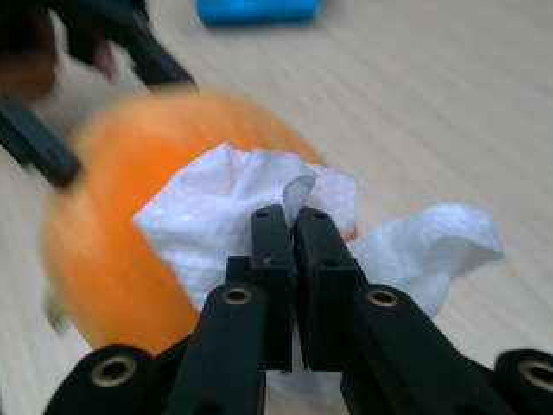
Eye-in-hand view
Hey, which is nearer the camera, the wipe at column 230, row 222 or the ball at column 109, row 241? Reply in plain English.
Out of the wipe at column 230, row 222 and the ball at column 109, row 241, closest to the camera is the wipe.
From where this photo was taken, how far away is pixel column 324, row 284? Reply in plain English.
Measured from the camera, pixel column 324, row 284 is 7.3 centimetres away.
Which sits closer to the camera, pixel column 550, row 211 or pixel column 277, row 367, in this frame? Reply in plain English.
Out of pixel column 550, row 211 and pixel column 277, row 367, closest to the camera is pixel column 277, row 367.
